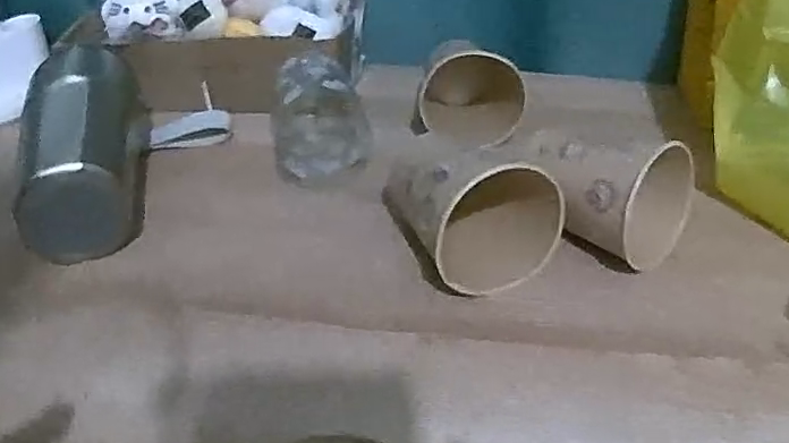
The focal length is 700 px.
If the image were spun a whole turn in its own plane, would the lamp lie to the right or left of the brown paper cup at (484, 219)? Left.
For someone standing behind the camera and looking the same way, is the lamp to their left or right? Left.
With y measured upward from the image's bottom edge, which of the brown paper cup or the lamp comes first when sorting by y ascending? The brown paper cup.
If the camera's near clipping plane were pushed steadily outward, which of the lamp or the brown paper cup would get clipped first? The brown paper cup.
